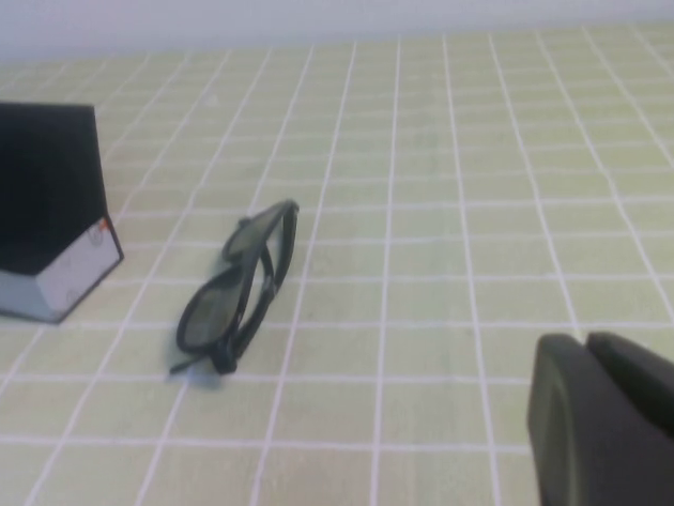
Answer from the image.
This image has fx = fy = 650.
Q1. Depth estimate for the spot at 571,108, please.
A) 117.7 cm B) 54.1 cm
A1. B) 54.1 cm

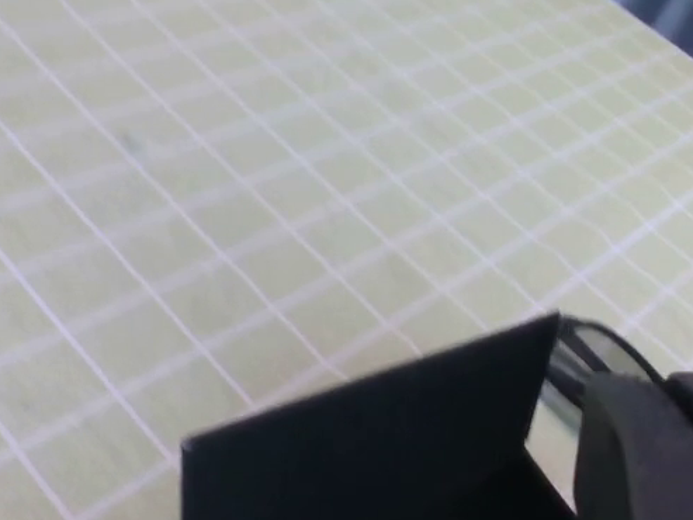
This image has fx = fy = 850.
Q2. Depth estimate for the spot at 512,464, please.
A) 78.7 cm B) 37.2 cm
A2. B) 37.2 cm

